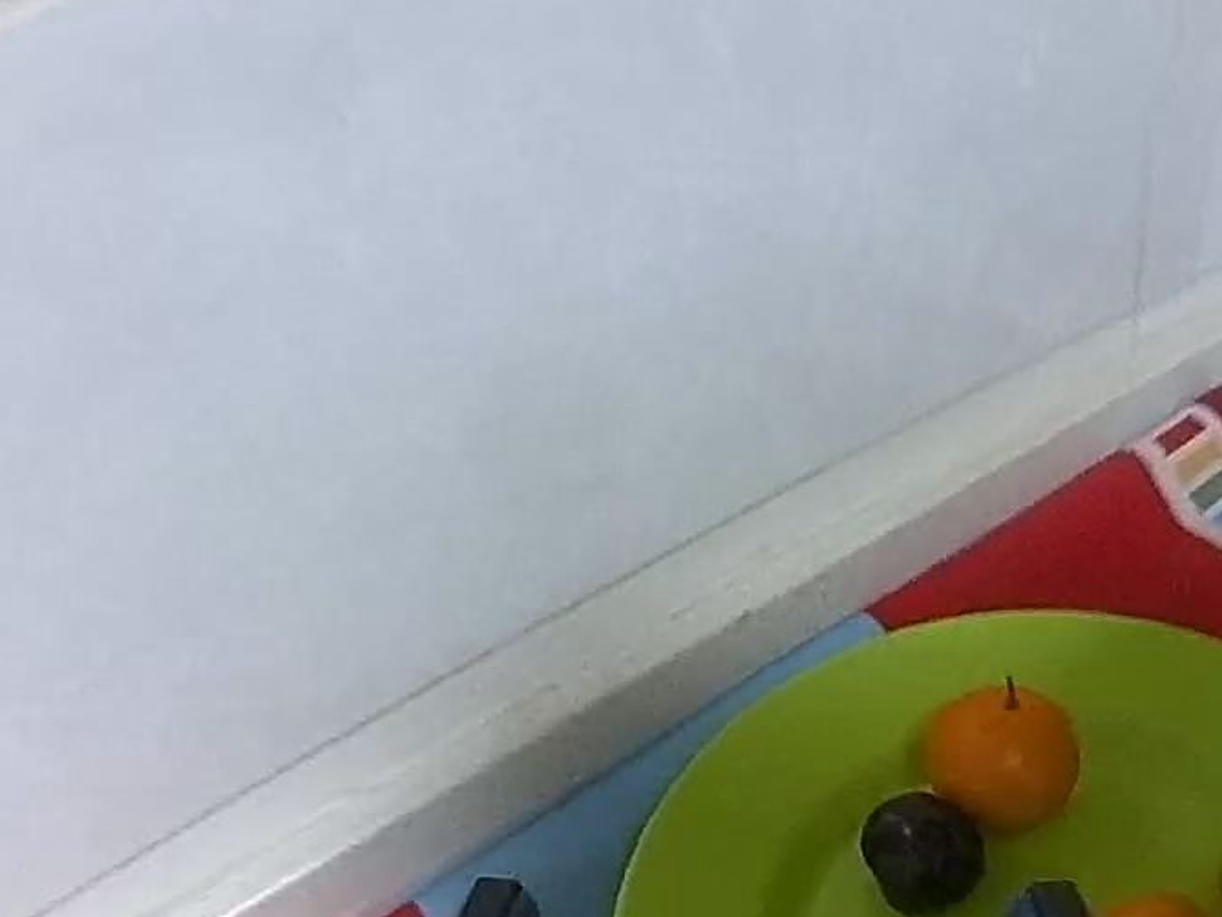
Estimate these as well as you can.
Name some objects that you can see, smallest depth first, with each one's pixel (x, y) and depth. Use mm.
1. black ball: [923, 852], 265 mm
2. orange fruit: [1007, 753], 276 mm

